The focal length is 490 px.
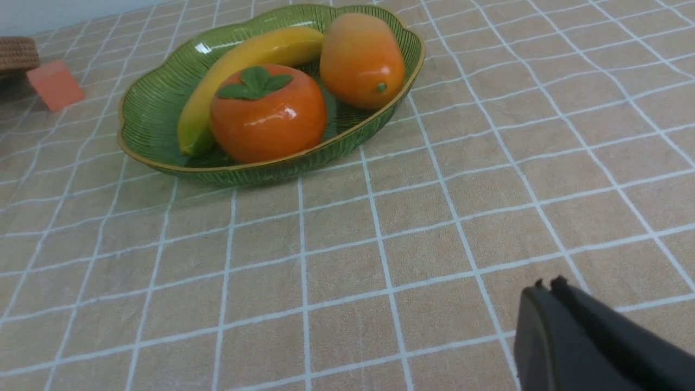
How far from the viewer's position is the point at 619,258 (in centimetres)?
25.9

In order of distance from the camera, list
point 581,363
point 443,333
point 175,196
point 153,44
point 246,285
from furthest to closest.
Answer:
1. point 153,44
2. point 175,196
3. point 246,285
4. point 443,333
5. point 581,363

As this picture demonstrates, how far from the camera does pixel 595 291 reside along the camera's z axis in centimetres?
24.9

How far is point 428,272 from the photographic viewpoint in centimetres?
27.6

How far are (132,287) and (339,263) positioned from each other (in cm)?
13.3

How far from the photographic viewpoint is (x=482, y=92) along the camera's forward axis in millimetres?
394

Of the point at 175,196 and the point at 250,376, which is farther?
the point at 175,196

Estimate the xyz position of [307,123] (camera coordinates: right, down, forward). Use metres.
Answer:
(-0.035, -0.055, 0.337)

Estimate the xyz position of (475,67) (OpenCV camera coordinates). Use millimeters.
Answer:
(101, -118, 423)

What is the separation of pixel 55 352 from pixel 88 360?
0.03 meters

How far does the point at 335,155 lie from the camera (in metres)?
0.34

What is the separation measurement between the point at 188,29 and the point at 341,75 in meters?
0.33

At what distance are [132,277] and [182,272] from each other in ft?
0.11

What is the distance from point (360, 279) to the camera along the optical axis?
0.28 metres

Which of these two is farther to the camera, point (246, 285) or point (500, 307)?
point (246, 285)

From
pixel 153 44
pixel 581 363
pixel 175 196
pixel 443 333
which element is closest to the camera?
pixel 581 363

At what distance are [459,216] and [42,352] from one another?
25.8cm

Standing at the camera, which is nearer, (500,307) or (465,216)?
(500,307)

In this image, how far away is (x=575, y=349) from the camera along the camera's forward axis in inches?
3.16

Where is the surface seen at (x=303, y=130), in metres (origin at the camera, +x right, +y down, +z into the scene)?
(-0.037, -0.051, 0.335)

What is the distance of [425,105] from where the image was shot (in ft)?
1.30

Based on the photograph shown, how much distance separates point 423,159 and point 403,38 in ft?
0.44

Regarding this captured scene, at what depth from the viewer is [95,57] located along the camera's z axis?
1.981 feet
